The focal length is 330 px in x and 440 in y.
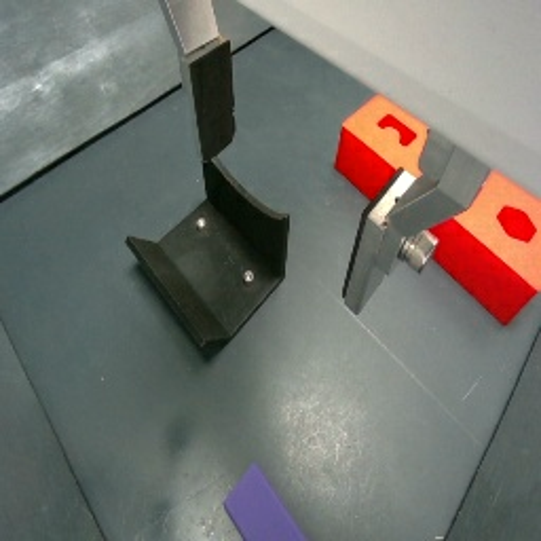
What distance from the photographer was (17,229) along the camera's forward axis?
1.217ft

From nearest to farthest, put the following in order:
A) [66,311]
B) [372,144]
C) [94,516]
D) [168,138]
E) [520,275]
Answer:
1. [94,516]
2. [520,275]
3. [66,311]
4. [372,144]
5. [168,138]

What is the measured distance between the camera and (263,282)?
1.107ft

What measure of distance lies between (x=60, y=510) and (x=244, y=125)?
1.236 feet

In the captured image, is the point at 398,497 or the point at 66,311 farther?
the point at 66,311

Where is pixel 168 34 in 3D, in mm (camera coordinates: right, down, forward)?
(-141, -258, 478)

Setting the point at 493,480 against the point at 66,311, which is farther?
the point at 66,311

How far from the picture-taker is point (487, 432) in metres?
0.282

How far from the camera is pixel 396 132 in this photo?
37.9 centimetres

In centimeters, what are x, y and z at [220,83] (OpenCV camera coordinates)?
(-2.2, -7.0, 16.4)

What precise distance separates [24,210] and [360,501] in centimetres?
42.3

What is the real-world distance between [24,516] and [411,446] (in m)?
0.290

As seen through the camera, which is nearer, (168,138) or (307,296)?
(307,296)

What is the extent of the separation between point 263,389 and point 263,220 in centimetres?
11.7

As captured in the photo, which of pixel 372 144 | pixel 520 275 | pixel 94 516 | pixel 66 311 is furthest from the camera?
pixel 372 144

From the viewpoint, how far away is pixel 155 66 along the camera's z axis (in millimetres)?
468

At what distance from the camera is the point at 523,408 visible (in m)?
0.276

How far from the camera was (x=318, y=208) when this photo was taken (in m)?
0.392

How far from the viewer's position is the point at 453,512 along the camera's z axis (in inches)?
10.05

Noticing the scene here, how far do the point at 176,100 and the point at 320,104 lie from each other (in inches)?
8.28

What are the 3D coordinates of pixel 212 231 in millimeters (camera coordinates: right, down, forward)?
(-57, -32, 365)

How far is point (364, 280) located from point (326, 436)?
18.3 cm

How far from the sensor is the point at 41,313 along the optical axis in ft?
1.066
